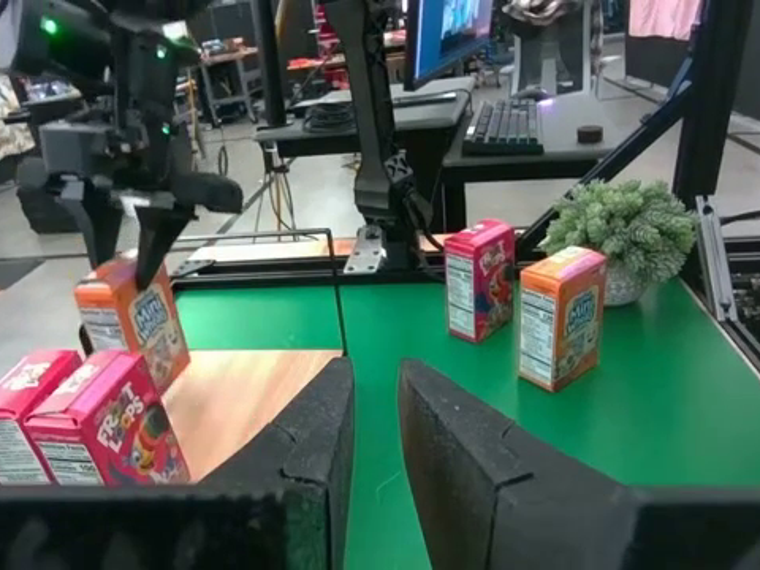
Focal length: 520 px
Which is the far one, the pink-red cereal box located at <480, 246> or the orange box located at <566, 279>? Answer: The pink-red cereal box
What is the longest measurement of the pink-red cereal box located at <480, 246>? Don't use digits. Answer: Five inches
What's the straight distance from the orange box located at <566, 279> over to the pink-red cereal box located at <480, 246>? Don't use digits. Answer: Four inches
